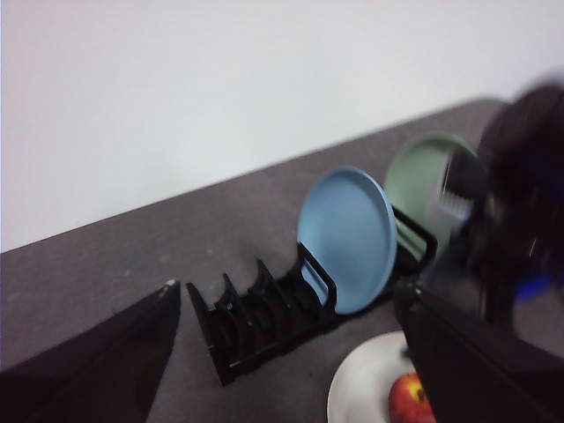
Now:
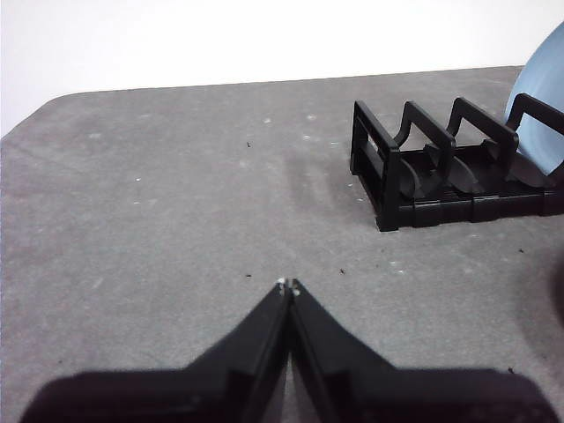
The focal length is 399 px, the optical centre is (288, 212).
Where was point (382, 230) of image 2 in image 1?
[223, 385]
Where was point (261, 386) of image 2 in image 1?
on the gripper
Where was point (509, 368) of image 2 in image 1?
out of view
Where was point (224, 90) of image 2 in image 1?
[82, 236]
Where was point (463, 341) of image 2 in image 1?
out of view
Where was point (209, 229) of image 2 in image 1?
out of view
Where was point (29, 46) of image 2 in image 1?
out of view
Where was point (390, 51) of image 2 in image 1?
[220, 162]
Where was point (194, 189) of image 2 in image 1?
hidden
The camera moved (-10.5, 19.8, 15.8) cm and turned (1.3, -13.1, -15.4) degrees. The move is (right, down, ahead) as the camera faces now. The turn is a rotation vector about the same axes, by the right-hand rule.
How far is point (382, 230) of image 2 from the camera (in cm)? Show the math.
In image 1: (223, 385)
Lens distortion: small
Without the rotation = (223, 385) rotated by (-1.3, 13.1, 15.4) degrees = (269, 380)
Shift in y = 380 - 230 = 150 px
Pixels from centre = 380 - 212 = 168 px
Depth = (focal length * move down - pixels from centre * move ahead) / shift = (399 * 19.8 - 168 * 15.8) / 150 = (7900.2 - 2654.4) / 150 = 5245.8 / 150 = 35.0 cm
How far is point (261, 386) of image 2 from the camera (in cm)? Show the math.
In image 1: it moves with the camera, so can't triangulate
Depth by eye: about 7.8 cm
